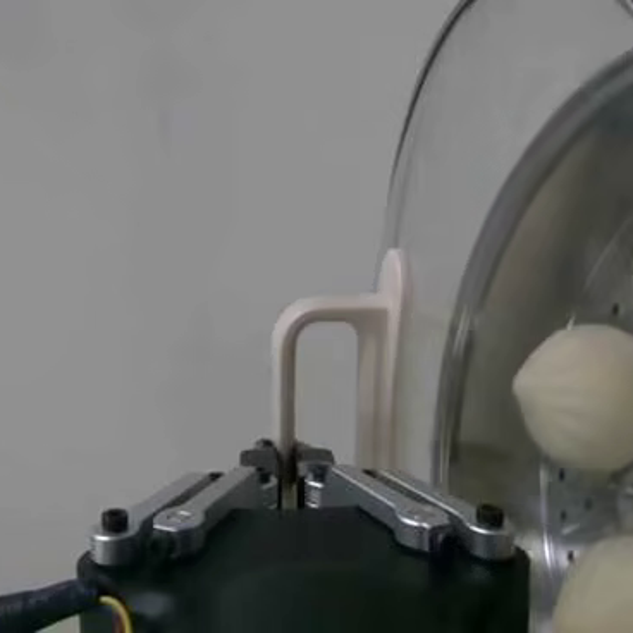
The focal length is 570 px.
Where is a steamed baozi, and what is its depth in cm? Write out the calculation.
Pixel: (585, 398)
Edges: (585, 325), (585, 472)
Size in the image = 472 − 325 = 147 px
Real size ≈ 7.5 cm
Depth = focal length × real size / size in the image = 570 × 7.5 / 147 = 29.1 cm
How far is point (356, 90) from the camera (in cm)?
51.4
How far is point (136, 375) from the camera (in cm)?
55.8
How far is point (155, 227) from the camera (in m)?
0.533
